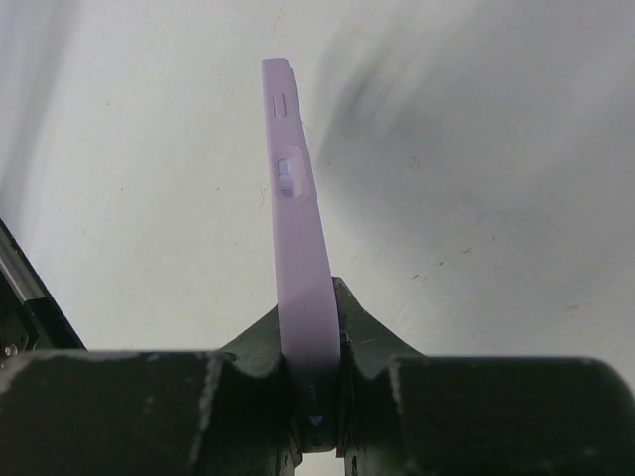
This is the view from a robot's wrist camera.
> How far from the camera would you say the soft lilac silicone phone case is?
9.8 cm
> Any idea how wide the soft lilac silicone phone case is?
1.2 cm
